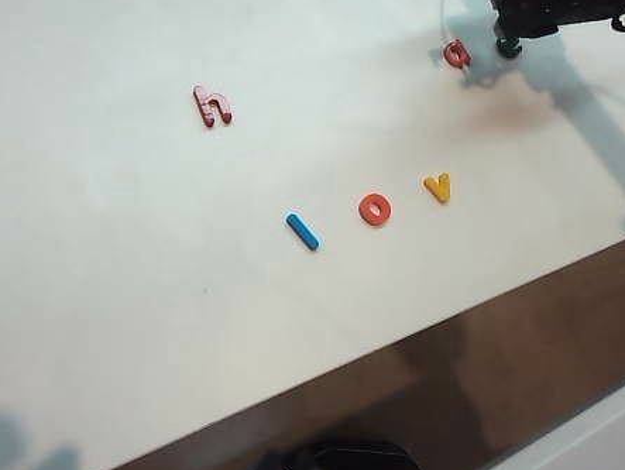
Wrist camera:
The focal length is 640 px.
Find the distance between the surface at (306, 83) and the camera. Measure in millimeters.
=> Close to 513 millimeters.
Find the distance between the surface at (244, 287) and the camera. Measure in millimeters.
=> Close to 450 millimeters.
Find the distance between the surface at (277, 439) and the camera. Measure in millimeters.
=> Close to 1122 millimeters.
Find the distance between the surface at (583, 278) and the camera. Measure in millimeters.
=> Close to 1386 millimeters.
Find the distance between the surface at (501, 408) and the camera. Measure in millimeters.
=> Close to 1245 millimeters.
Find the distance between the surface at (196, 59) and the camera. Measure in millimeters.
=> Close to 492 millimeters.
